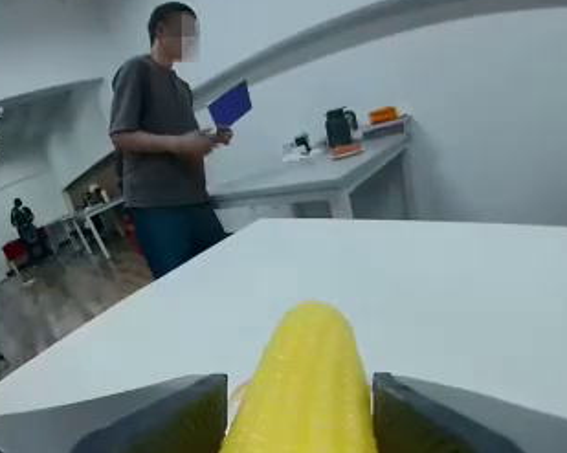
I'd like to know how much farther point x=296, y=10 is than point x=446, y=303 from where the camera is. Give it in meters.
1.20 m
What distance is the table near x=534, y=301 from the camera at, in meters?
0.21 m
Point x=461, y=197 or point x=133, y=43: which one is farther away from the camera?
point x=133, y=43
What's the 3D distance point x=305, y=143 to the table near x=534, y=301, in meters?
1.57 m
Does point x=489, y=305 appear closer to the camera than point x=545, y=149 in this picture? Return a boolean.
true
how far away is point x=305, y=143 from the camera in this shot
Give it in meters.
1.66 m
I want to know how far point x=545, y=149 is from point x=489, y=305. Give it in meters.
1.54 m
